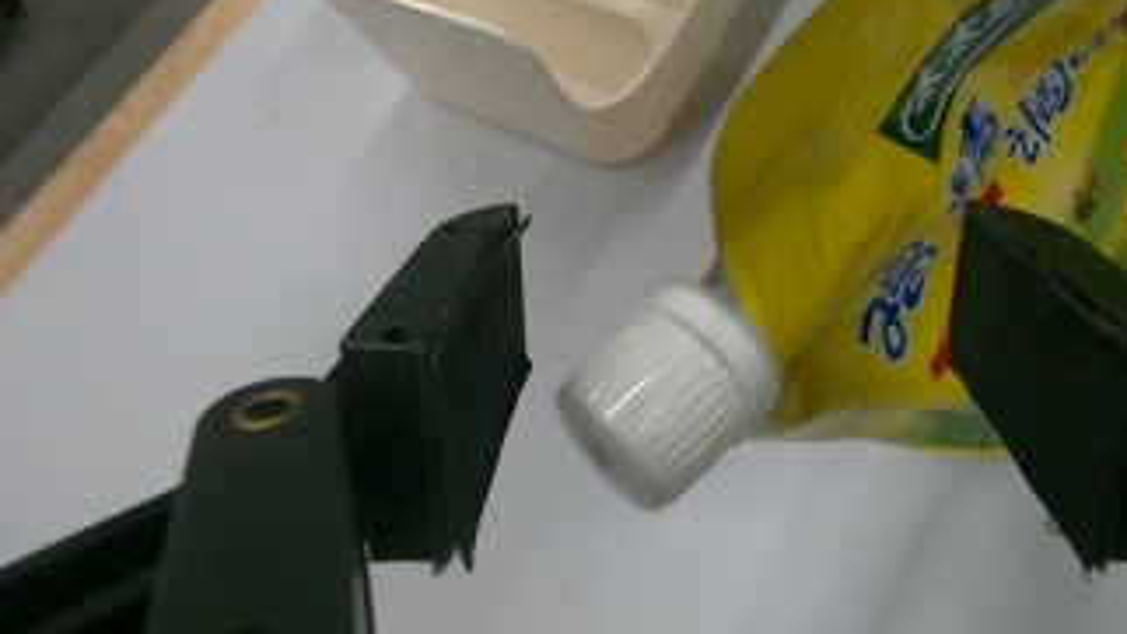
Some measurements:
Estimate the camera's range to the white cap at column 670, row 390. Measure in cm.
8.7 cm
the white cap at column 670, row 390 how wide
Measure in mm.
24 mm
